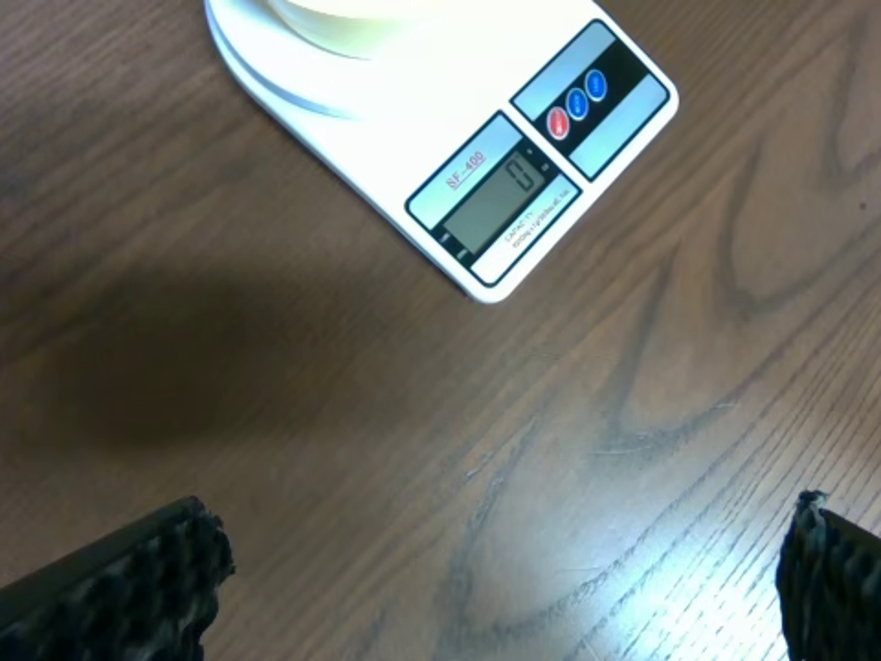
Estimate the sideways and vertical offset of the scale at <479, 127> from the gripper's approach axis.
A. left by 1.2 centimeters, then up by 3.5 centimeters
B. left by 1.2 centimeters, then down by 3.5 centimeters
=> A. left by 1.2 centimeters, then up by 3.5 centimeters
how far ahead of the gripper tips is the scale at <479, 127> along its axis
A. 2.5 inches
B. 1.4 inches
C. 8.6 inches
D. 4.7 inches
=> C. 8.6 inches
